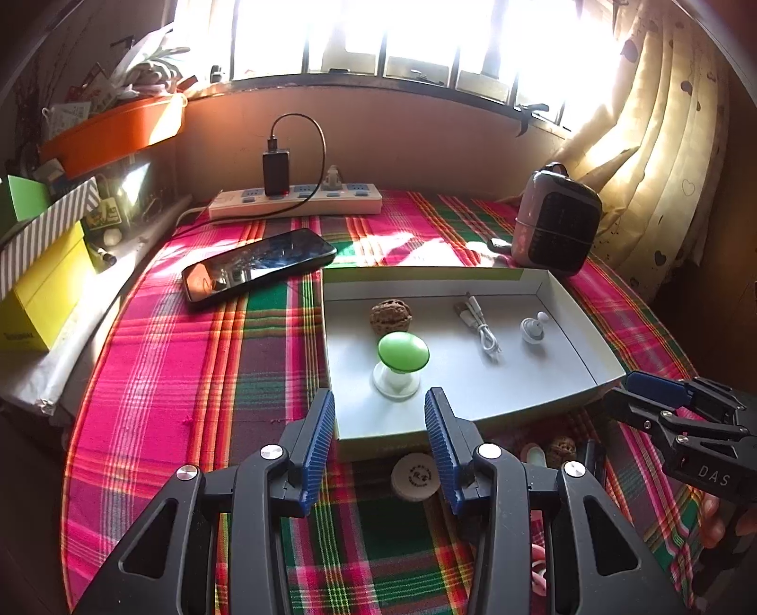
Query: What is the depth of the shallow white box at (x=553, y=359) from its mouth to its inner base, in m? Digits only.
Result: 0.032
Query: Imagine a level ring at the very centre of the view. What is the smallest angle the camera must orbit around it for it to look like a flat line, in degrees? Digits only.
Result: 41
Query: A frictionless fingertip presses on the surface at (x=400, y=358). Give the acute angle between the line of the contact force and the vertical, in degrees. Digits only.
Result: 5
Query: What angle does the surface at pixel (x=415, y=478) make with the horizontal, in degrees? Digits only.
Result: 3
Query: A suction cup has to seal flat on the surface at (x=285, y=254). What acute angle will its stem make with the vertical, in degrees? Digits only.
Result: 0
